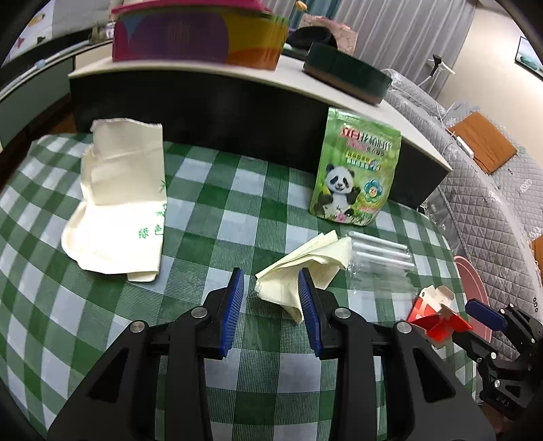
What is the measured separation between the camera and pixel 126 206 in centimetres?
15.4

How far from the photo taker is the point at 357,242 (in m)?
0.209

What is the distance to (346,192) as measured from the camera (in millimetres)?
206

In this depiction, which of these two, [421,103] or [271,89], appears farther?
[421,103]

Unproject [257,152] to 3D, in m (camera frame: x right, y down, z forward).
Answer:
(-0.017, -0.081, 0.238)

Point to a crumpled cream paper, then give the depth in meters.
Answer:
(283, 280), 0.132 meters

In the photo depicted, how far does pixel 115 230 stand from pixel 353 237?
0.229 m

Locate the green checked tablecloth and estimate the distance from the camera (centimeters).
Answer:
[204,210], 18.1 centimeters

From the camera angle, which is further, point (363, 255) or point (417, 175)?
point (417, 175)

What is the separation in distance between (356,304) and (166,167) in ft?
0.757

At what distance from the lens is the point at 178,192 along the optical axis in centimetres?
18.4

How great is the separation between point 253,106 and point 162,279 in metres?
0.183

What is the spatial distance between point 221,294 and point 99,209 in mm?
150

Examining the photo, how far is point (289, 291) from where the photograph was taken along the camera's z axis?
5.22 inches

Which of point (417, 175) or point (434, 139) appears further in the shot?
point (434, 139)

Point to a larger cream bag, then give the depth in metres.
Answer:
(119, 197), 0.150 metres

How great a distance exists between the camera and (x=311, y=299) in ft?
0.292

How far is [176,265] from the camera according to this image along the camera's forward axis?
14.4cm

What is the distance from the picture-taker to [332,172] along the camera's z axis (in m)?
0.201

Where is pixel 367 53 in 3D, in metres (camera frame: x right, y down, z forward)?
(0.899, -1.569, 1.328)
